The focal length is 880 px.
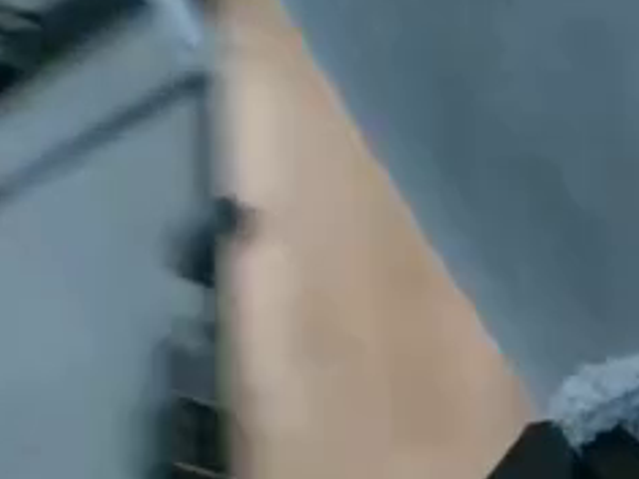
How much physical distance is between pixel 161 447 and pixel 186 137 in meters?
0.27

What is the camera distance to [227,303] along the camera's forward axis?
0.56 m

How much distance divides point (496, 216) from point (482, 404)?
295 millimetres

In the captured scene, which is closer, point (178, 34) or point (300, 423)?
point (300, 423)

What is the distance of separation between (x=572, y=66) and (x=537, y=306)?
0.124 feet

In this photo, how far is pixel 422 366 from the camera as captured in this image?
45.0 centimetres

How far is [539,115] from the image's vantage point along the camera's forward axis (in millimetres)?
137

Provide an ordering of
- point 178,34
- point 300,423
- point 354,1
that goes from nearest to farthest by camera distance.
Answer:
point 354,1 < point 300,423 < point 178,34

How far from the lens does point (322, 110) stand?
0.59 m

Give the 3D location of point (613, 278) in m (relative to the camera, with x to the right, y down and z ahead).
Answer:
(0.045, 0.006, 0.131)

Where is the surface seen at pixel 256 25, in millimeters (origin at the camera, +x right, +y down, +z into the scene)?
(-42, -156, 680)

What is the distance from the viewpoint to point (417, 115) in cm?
14.6

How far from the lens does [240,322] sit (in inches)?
21.48

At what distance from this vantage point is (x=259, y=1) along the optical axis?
0.69 m

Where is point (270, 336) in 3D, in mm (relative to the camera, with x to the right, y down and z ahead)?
(-26, 57, 524)

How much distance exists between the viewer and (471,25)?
14.2 centimetres

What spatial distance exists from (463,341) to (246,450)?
141 millimetres

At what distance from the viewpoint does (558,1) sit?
0.14 meters

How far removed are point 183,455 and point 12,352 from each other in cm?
185.4

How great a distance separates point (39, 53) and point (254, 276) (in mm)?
382

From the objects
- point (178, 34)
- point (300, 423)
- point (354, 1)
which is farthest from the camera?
point (178, 34)
